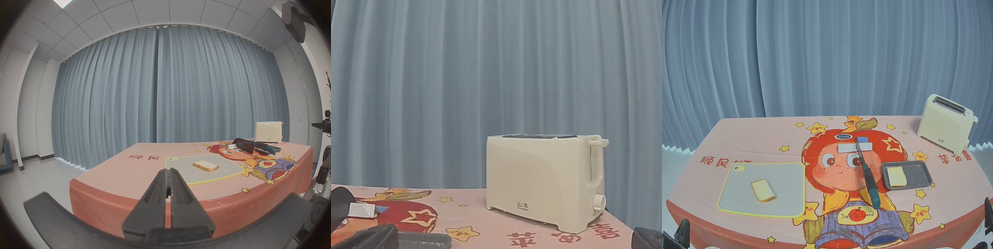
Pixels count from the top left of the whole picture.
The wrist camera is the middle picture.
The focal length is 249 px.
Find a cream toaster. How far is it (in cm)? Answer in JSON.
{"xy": [547, 194], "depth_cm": 41.7}
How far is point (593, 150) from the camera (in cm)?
44.1
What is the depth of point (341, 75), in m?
1.137
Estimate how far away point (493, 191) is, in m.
0.504
